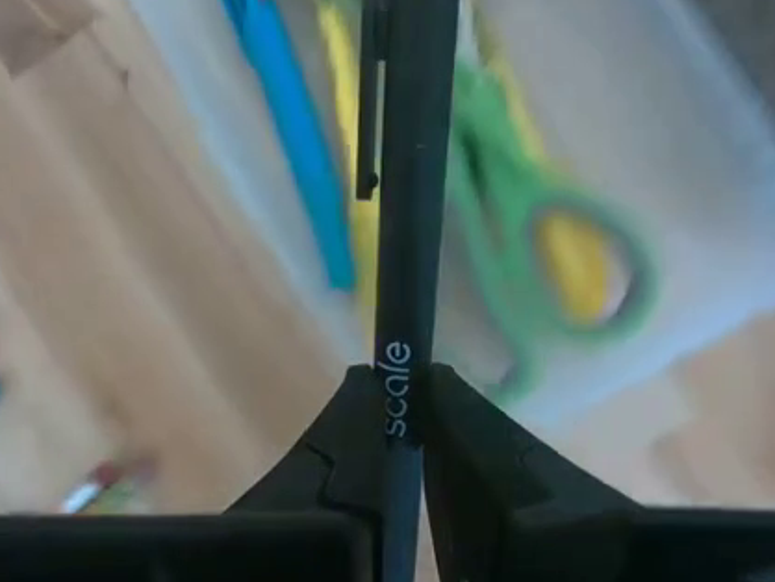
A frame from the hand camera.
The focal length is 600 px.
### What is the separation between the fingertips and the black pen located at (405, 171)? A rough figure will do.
40 millimeters

